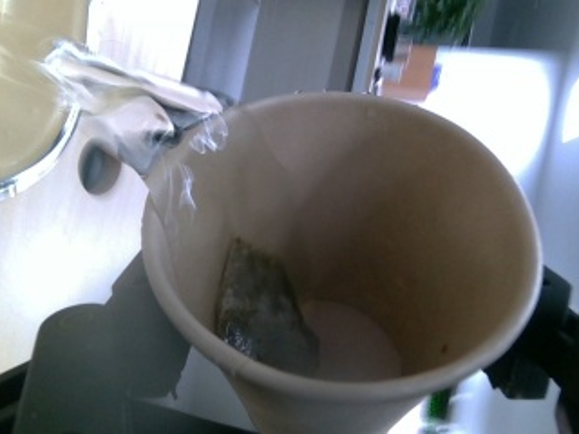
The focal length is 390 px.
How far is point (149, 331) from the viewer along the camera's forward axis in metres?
0.072

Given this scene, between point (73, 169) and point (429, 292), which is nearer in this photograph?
point (429, 292)

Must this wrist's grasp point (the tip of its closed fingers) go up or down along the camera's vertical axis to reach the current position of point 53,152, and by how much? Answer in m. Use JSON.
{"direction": "up", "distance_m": 0.026}

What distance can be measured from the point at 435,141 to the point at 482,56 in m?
2.281

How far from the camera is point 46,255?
0.283m

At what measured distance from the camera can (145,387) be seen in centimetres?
7.4

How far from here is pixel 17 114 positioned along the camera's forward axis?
0.118m

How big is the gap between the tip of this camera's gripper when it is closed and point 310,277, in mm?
43

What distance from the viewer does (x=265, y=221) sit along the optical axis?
0.115 meters

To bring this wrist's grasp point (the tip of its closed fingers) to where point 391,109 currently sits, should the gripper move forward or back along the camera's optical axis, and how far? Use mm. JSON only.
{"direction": "back", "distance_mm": 22}

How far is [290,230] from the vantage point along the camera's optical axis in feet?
0.414

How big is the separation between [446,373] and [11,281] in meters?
0.293

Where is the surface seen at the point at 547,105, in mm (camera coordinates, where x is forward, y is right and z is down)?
(1871, 1227, -530)

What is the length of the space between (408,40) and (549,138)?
83.7cm

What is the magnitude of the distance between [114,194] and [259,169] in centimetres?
28.5

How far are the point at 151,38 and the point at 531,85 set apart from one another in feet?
6.868

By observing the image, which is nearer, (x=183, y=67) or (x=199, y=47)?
(x=183, y=67)

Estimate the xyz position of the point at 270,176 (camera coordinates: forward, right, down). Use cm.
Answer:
(10.3, -0.5, -1.1)

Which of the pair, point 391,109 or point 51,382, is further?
point 391,109

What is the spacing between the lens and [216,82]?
182.5 cm

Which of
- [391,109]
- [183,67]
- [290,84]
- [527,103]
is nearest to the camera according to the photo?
[391,109]

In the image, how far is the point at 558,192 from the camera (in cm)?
179.3

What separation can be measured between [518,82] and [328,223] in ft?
7.328

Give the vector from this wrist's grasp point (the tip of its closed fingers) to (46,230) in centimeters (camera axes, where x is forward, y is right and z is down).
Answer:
(16.6, -18.2, 0.3)

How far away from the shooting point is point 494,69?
78.07 inches

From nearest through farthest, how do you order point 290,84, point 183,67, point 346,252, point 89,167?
1. point 346,252
2. point 89,167
3. point 183,67
4. point 290,84

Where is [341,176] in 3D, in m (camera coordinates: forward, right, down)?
(0.110, 0.014, -0.011)
